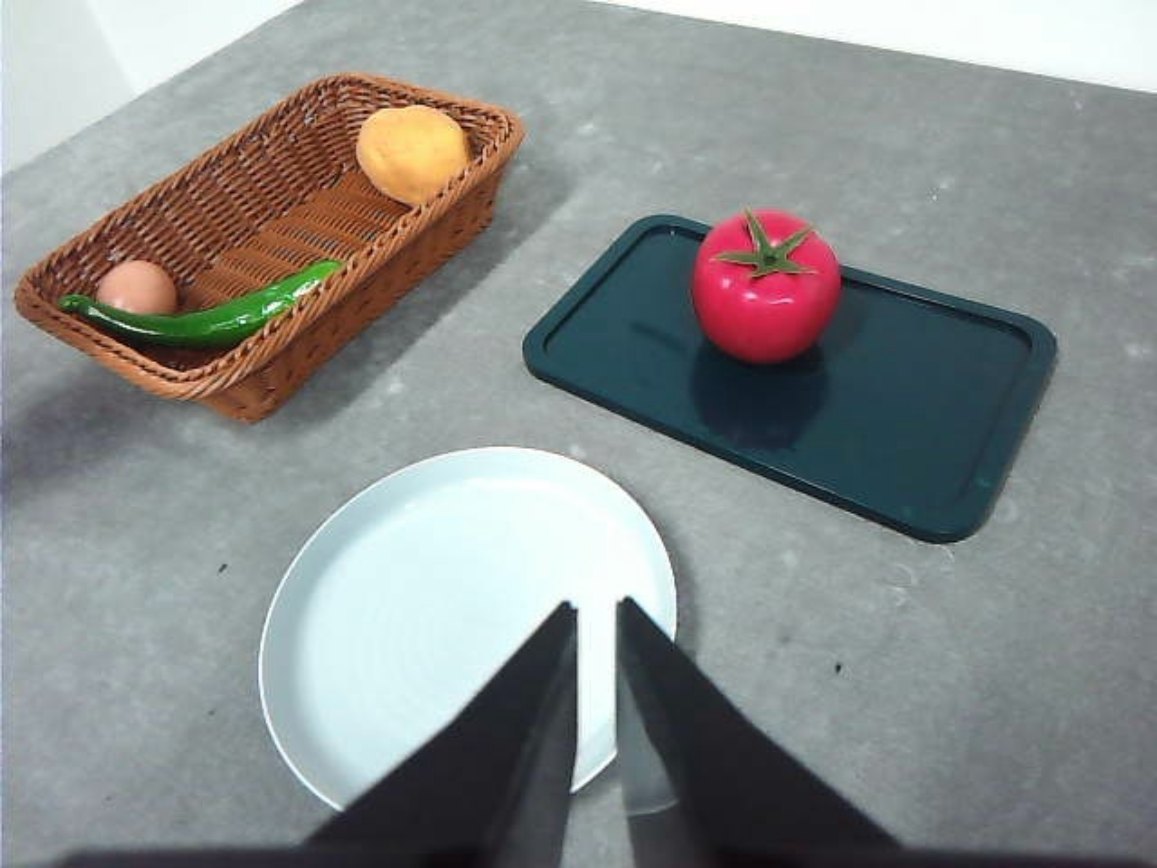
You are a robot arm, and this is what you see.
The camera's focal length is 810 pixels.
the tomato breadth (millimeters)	75
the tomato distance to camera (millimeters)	416
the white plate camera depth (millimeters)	388
